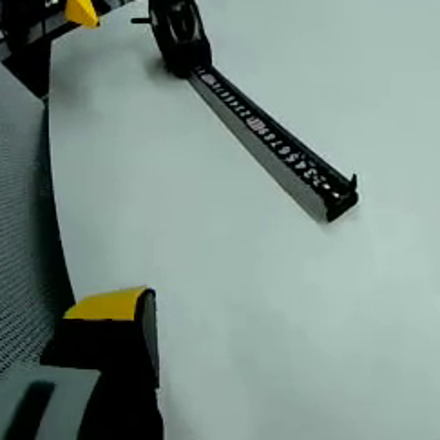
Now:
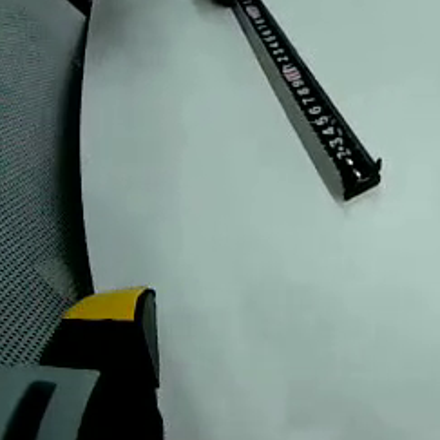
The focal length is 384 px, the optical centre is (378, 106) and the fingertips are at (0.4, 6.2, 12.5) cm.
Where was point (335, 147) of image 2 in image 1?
[310, 177]
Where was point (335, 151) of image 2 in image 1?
[311, 180]
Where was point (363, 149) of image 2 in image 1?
[336, 173]
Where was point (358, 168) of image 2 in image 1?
[336, 190]
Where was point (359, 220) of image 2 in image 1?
[342, 238]
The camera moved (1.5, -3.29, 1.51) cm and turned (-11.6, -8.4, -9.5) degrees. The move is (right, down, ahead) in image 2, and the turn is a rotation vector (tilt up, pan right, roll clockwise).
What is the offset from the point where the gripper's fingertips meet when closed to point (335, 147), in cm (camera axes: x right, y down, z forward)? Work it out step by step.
In image 1: (310, 177)
Lens distortion: small
With the camera's turn undone = (310, 177) rotated by (11.6, 8.4, 9.5) degrees = (363, 91)
Shift in y = 91 - 147 = -56 px
Pixels from centre = 91 - 106 = -15 px
Depth = (focal length * move down - pixels from centre * move ahead) / shift = (384 * (-3.29) - (-15) * 1.51) / (-56) = (-1263.36 - (-22.65)) / (-56) = -1240.71 / (-56) = 22.2 cm
Right of the camera = (x - centre x) * depth / focal length = (335 - 378) * 22.2 / 384 = -2.5 cm
Down from the camera = (y - centre y) * depth / focal length = (147 - 106) * 22.2 / 384 = 2.4 cm
From the fingertips = (right, down, depth) - fingertips = (-2.5, 2.4, 22.2) - (0.4, 6.2, 12.5) = (-2.9, -3.8, 9.7) cm
Between the fingers? no
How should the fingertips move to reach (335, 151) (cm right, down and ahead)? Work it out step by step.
In image 1: (311, 180)
Lens distortion: small
With the camera's turn undone = (311, 180) rotated by (11.6, 8.4, 9.5) degrees = (364, 94)
Shift in y = 94 - 151 = -57 px
Pixels from centre = 94 - 106 = -12 px
Depth = (focal length * move down - pixels from centre * move ahead) / shift = (384 * (-3.29) - (-12) * 1.51) / (-57) = (-1263.36 - (-18.12)) / (-57) = -1245.24 / (-57) = 21.8 cm
Right of the camera = (x - centre x) * depth / focal length = (335 - 378) * 21.8 / 384 = -2.4 cm
Down from the camera = (y - centre y) * depth / focal length = (151 - 106) * 21.8 / 384 = 2.6 cm
From the fingertips = (right, down, depth) - fingertips = (-2.4, 2.6, 21.8) - (0.4, 6.2, 12.5) = (-2.8, -3.6, 9.3) cm
Between the fingers? no
